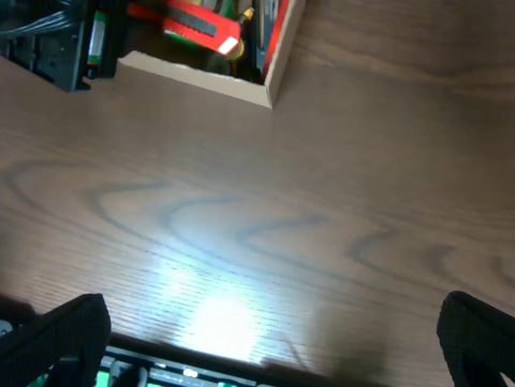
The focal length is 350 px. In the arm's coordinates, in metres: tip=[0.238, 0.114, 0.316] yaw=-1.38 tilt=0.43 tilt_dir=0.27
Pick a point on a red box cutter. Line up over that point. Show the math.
Red box cutter: pixel (182, 19)
Going straight down, the gripper lands at: (282, 220)
Gap right in the image ≈ -0.070 m
Gap up in the image ≈ 0.157 m
Image right, in the arm's axes = (cos(yaw), sin(yaw)) = (cos(-1.38), sin(-1.38)) = (0.190, -0.982)
Image up, in the arm's axes = (-sin(yaw), cos(yaw)) = (0.982, 0.190)
Move = gap right · image right + gap up · image up = -0.070 · (0.190, -0.982) + 0.157 · (0.982, 0.190) = (0.141, 0.099) m
Goal = tip + move = (0.238, 0.114) + (0.141, 0.099) = (0.379, 0.213) m
Distance to move = √(0.141² + 0.099²) = 0.172 m
Lined up before moving (within 0.02 m)? 0.172 ≥ 0.02, so no
